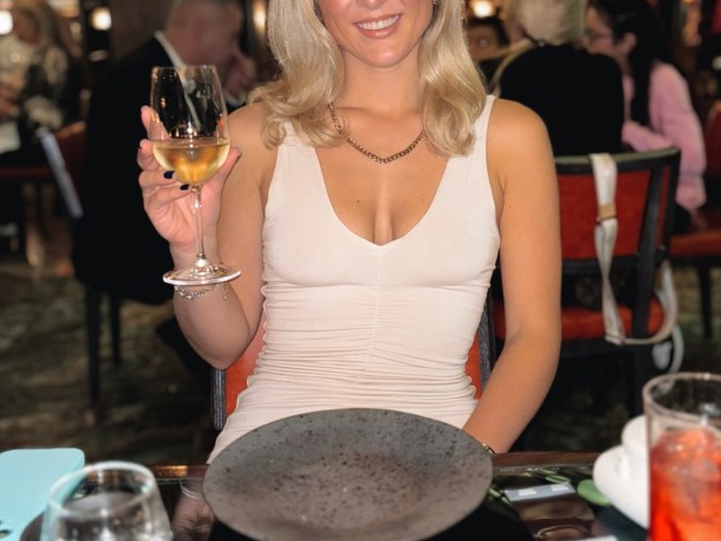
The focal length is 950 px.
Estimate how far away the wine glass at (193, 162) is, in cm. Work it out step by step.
Edges: (184, 65), (203, 287)
Physical size: about 33.9 cm
Size in pixels = sqrt((203 - 184)^2 + (287 - 65)^2) = 223 px
Distance = focal length * physical size / size in pixels = 950 * 33.9 / 223 = 144.4 cm
